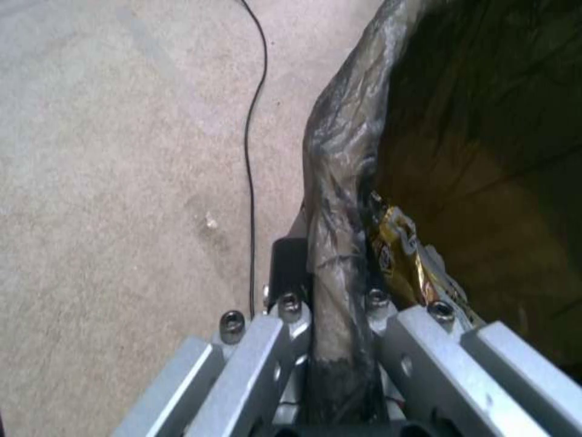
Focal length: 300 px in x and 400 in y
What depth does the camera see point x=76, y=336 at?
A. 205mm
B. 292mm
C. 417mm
C. 417mm
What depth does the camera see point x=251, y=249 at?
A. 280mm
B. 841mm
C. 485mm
C. 485mm
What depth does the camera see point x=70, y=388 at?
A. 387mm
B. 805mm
A. 387mm
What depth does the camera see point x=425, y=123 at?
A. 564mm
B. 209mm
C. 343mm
B. 209mm
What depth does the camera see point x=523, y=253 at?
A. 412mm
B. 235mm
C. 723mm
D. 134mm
B. 235mm
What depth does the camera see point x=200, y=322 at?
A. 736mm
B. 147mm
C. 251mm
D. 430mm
D. 430mm
